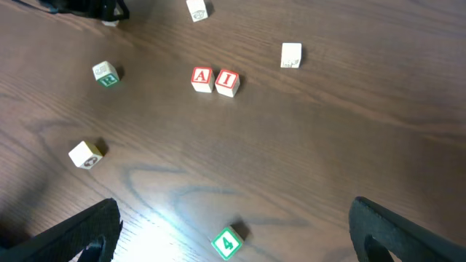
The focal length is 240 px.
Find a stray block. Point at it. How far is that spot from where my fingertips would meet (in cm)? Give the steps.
Where the fingertips would meet: at (230, 216), depth ≈ 9.5 cm
Stray block: at (292, 48), depth ≈ 38.2 cm
Forward = object depth - fingertip depth = 38.2 - 9.5 = 28.7 cm
Right of the fingertips ≈ 10.0 cm
Down from the fingertips ≈ -16.7 cm
Straight-line distance = √(forward² + right² + down²) = √(28.7² + 10.0² + (-16.7)²) = 34.7 cm
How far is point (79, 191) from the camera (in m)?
0.380
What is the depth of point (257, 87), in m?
0.401
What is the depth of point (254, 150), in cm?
36.7
